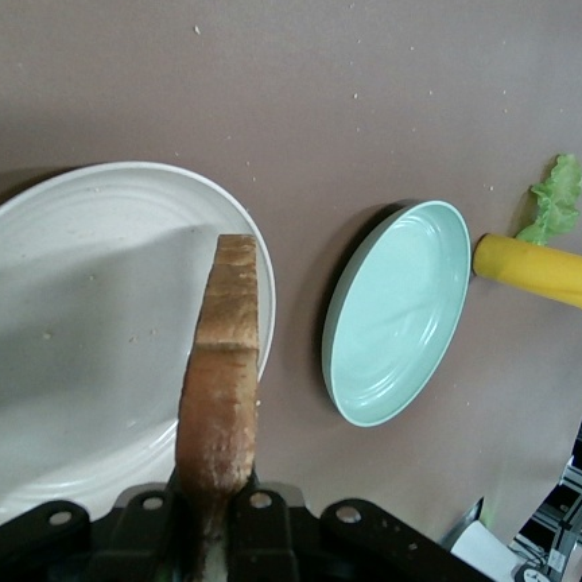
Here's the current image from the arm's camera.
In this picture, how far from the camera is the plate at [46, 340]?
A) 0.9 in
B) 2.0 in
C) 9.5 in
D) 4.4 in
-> C
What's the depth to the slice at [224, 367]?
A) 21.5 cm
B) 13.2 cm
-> B
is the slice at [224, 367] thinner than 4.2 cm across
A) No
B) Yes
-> B
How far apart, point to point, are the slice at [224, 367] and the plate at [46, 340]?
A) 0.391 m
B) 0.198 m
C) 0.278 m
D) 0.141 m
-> D
